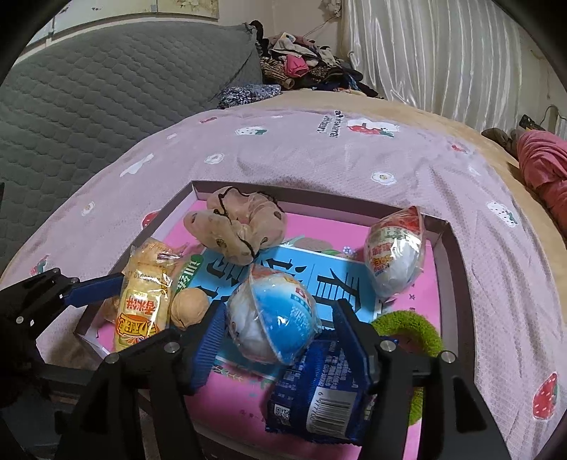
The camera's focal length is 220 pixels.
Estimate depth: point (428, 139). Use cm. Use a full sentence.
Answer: The camera is separated from point (428, 139) by 42.2 cm.
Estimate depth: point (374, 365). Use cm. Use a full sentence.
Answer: The camera is separated from point (374, 365) by 6.5 cm.
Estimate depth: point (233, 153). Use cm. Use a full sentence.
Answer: The camera is separated from point (233, 153) by 35.0 cm.
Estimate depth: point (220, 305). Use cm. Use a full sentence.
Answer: The camera is separated from point (220, 305) by 10.8 cm.
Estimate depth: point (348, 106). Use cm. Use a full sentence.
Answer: The camera is separated from point (348, 106) by 72.8 cm.
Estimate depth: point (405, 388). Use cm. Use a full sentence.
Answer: The camera is separated from point (405, 388) by 5.0 cm.
